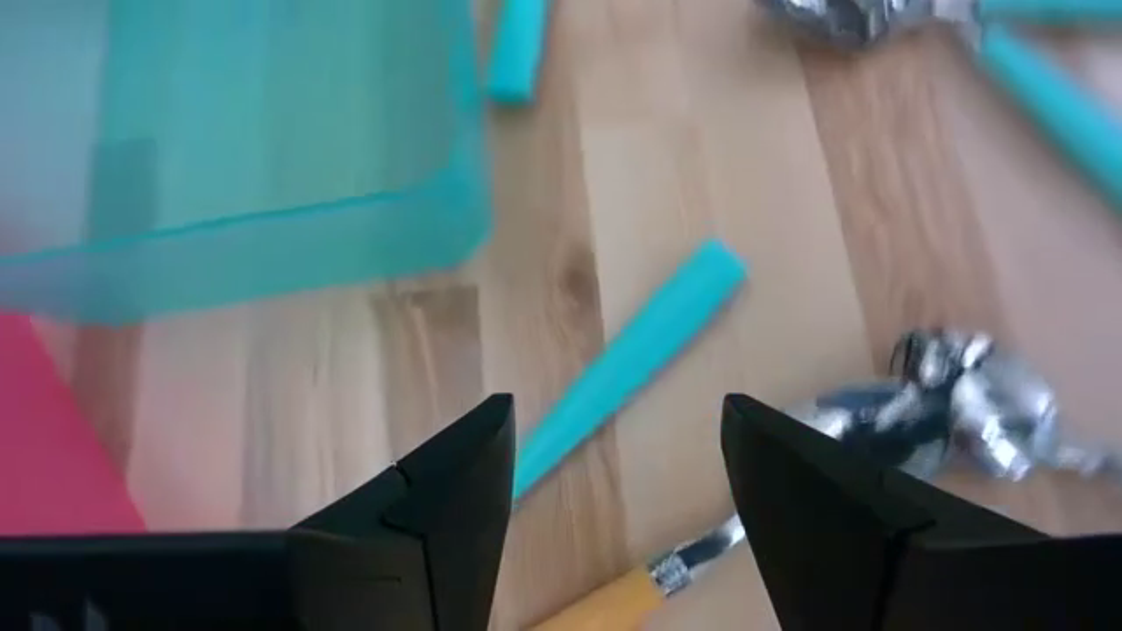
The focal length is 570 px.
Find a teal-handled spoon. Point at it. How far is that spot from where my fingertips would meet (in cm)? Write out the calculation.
Where the fingertips would meet: pixel (619, 420), depth ≈ 11.0 cm
Teal-handled spoon: pixel (612, 379), depth ≈ 18.7 cm
Forward = object depth - fingertip depth = 18.7 - 11.0 = 7.7 cm
Right of the fingertips ≈ 0.5 cm
Down from the fingertips ≈ 0.0 cm
Straight-line distance = sqrt(forward^2 + right^2 + down^2) = sqrt(7.7^2 + 0.5^2 + 0.0^2) = 7.7 cm
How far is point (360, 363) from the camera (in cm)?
20.3
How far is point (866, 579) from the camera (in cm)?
6.3
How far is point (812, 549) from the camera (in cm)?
7.4
